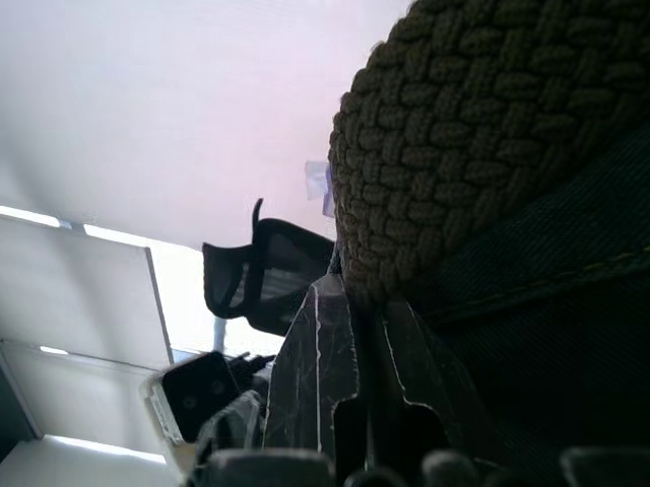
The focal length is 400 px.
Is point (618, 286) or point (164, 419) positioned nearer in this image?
point (618, 286)

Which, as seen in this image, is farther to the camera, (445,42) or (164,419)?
(164,419)

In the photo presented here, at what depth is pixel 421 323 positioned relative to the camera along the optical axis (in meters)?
0.07

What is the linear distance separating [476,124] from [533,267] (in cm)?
5.0

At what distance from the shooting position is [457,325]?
105 mm

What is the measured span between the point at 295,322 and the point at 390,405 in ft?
0.07

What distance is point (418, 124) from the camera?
6.5 cm

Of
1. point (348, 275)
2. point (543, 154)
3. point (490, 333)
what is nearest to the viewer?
point (543, 154)

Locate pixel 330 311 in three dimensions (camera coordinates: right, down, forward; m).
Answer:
(0.001, 0.013, 0.075)

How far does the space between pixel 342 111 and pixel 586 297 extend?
0.227ft

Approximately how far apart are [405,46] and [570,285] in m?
0.07

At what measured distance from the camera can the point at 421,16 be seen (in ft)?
0.21

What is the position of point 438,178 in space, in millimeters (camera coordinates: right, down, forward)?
(18, -10, 65)

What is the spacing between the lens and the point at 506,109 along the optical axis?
0.06m

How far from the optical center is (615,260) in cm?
8.6

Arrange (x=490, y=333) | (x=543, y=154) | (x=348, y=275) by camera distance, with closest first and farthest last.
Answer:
(x=543, y=154) → (x=348, y=275) → (x=490, y=333)

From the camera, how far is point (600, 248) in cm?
8.7

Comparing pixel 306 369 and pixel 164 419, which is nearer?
pixel 306 369

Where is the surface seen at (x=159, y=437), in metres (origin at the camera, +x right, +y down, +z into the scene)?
(-0.090, 0.107, 0.216)

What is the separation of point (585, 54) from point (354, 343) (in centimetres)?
5.7

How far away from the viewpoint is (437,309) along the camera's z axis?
0.11m

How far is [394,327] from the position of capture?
0.232 feet
